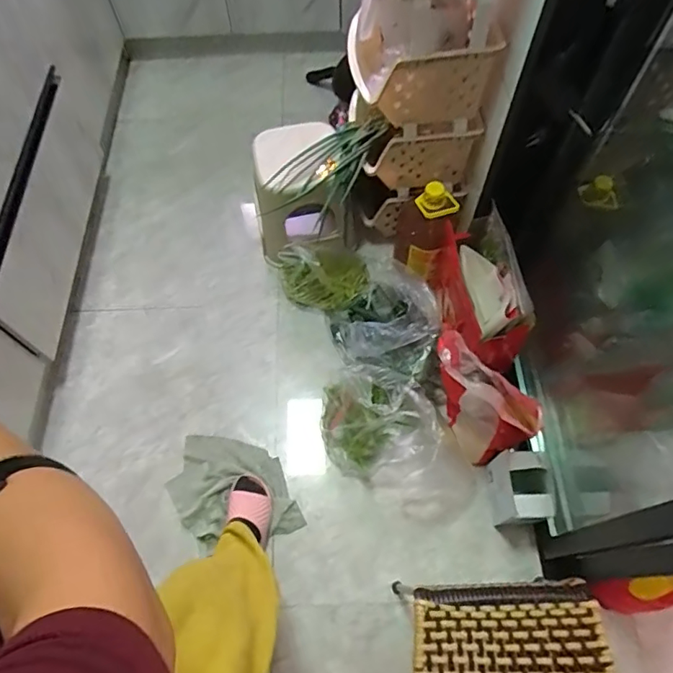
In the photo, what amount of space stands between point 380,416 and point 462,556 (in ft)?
1.239

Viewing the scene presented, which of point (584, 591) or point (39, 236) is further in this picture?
point (39, 236)

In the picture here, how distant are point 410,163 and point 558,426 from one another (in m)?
0.753

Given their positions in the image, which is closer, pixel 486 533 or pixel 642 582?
pixel 642 582

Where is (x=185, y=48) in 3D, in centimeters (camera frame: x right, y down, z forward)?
(-56.2, -107.2, 192.6)

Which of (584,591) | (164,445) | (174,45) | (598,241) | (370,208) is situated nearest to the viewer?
(584,591)

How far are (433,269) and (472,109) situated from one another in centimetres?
42.1

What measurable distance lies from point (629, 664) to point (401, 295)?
982 mm

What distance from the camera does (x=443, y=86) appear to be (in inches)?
45.34

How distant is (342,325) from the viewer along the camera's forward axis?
1.428 meters

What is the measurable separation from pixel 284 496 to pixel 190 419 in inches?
12.85

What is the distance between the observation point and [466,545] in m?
1.207

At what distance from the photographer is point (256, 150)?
1413mm

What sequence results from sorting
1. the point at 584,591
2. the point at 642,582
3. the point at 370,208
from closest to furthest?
the point at 584,591 → the point at 642,582 → the point at 370,208

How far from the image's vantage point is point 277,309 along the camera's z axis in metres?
1.518

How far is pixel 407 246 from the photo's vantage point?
54.70 inches

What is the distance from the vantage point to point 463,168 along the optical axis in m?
1.389

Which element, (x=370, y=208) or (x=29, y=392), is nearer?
(x=29, y=392)

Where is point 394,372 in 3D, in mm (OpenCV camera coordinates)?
(142, 89, 1265)

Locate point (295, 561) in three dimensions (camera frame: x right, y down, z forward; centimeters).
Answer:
(-9.7, 52.8, 121.3)

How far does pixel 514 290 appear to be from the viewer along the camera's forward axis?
113.3cm

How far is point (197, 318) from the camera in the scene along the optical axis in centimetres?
144.7

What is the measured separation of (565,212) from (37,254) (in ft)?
4.274
